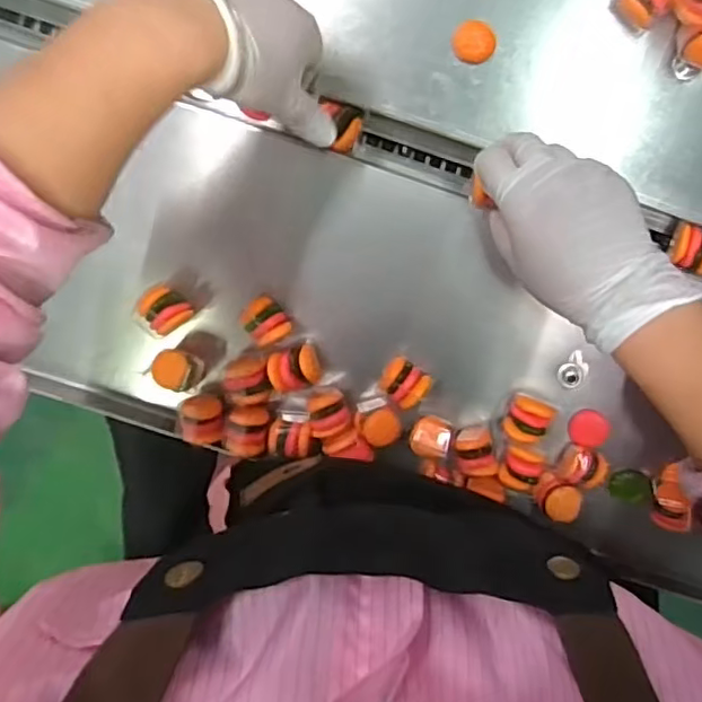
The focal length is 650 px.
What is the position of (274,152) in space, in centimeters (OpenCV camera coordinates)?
(-5.2, -14.3, 47.2)

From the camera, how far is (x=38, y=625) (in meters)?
0.27

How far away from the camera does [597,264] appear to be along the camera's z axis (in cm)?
33.7

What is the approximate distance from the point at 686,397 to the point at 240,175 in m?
0.34

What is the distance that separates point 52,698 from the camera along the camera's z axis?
0.24 m

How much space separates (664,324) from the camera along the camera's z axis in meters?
0.34

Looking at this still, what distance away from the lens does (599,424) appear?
0.46 metres

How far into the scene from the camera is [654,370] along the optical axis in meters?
0.34

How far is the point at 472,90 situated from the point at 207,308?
0.25 metres

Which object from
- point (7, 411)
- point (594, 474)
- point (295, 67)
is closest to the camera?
point (7, 411)

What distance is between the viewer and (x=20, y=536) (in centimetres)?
136.3

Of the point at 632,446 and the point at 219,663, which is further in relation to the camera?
the point at 632,446

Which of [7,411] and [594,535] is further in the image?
[594,535]

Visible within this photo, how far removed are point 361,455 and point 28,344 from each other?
0.23 metres

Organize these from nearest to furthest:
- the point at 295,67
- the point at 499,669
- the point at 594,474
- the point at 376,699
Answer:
the point at 376,699, the point at 499,669, the point at 295,67, the point at 594,474

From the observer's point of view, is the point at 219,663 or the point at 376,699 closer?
the point at 376,699

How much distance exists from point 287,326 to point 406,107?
175 mm

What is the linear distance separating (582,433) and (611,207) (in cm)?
18.6

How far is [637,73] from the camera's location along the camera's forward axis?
96.7 cm

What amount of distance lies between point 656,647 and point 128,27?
34.8 centimetres

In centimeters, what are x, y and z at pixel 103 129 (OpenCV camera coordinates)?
(-10.9, -10.1, 30.9)

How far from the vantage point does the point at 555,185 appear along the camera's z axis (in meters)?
0.34

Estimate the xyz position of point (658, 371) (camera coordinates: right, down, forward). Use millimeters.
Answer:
(173, 12, 343)
